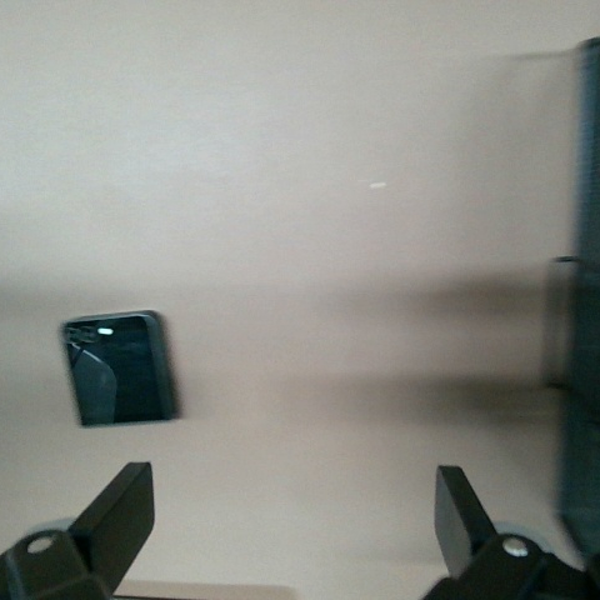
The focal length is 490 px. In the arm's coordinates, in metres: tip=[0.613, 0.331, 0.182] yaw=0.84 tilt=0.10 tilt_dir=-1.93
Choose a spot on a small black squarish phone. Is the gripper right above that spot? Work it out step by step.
Small black squarish phone: at (119, 370)
Spot straight below the gripper: (338, 344)
Gap right in the picture ≈ -0.161 m
Gap up in the picture ≈ -0.018 m
Picture right, in the arm's axes = (cos(yaw), sin(yaw)) = (cos(0.84), sin(0.84)) = (0.667, 0.745)
Picture up, in the arm's axes = (-sin(yaw), cos(yaw)) = (-0.745, 0.667)
Move = gap right × picture right + gap up × picture up = -0.161 × (0.667, 0.745) + (-0.018) × (-0.745, 0.667) = (-0.094, -0.132) m
New position = tip + move = (0.613, 0.331) + (-0.094, -0.132) = (0.519, 0.199) m
Distance to move = √((-0.094)² + (-0.132)²) = 0.162 m
Lined up (within 0.02 m)? 0.162 ≥ 0.02, so no
